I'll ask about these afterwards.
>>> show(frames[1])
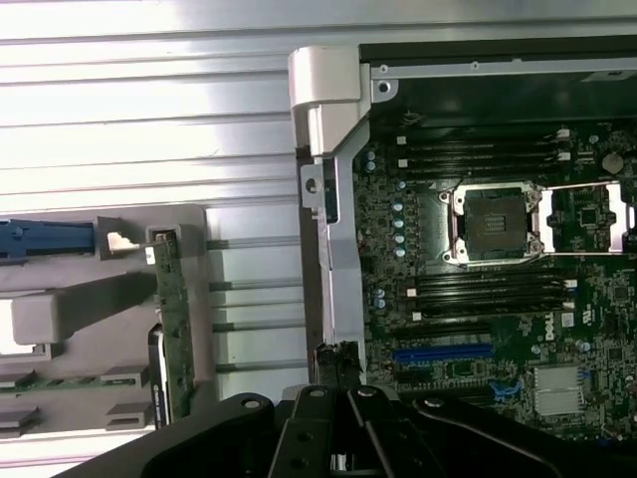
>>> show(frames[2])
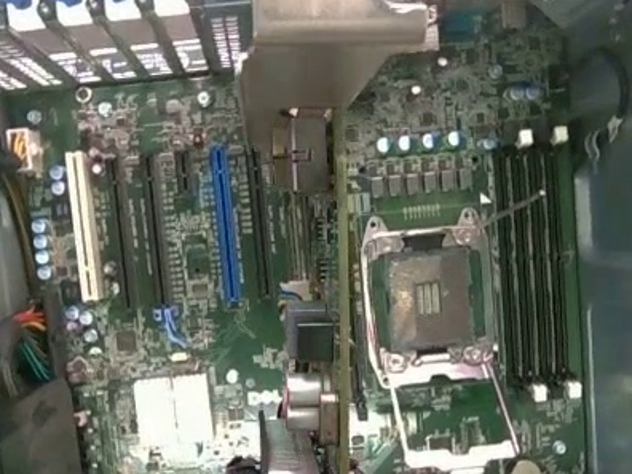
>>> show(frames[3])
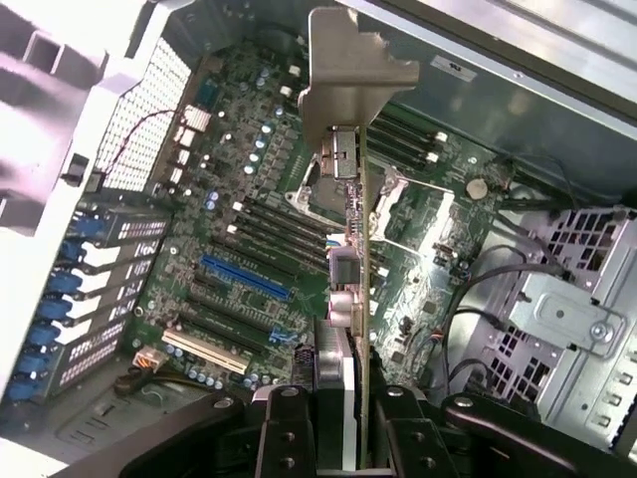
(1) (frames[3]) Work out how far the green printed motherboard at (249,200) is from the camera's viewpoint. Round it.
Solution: Roughly 36 centimetres
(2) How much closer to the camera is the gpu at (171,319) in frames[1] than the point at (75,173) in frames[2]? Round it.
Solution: 5 centimetres
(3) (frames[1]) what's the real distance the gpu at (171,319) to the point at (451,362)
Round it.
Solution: Roughly 25 centimetres
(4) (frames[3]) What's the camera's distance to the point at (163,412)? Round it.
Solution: Roughly 33 centimetres
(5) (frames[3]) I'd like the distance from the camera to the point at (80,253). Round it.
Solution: Roughly 27 centimetres
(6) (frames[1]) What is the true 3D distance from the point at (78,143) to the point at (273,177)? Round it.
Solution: Roughly 19 centimetres
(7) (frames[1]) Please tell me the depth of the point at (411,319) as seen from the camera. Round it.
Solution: Roughly 35 centimetres
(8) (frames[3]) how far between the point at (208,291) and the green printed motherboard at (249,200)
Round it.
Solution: Roughly 10 centimetres
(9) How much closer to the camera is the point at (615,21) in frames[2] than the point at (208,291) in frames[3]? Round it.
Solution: 6 centimetres
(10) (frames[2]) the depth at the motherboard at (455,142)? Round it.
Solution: Roughly 38 centimetres
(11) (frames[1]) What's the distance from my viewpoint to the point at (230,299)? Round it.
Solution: Roughly 38 centimetres
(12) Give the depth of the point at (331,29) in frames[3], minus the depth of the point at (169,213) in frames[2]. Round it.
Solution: -27 centimetres
